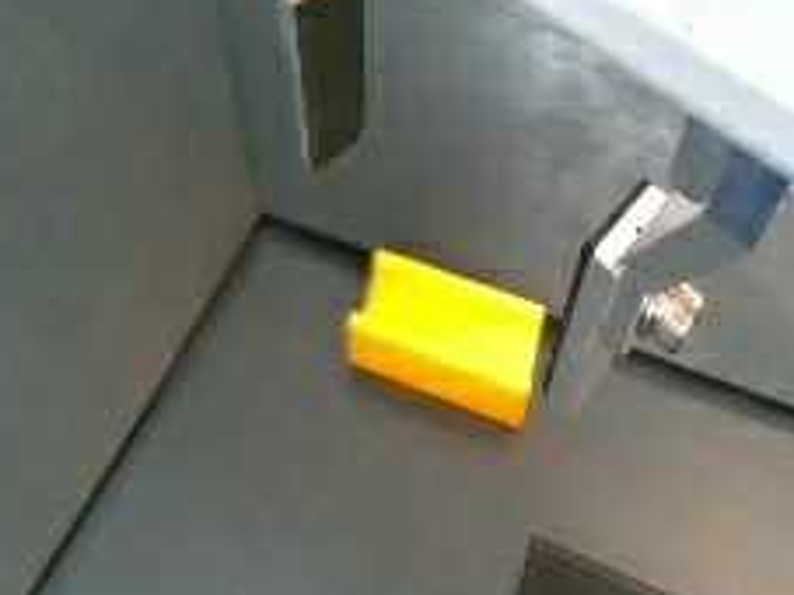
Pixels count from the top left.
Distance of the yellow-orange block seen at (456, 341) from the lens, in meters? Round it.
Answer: 0.31 meters
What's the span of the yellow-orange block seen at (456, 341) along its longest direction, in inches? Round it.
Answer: 4 inches
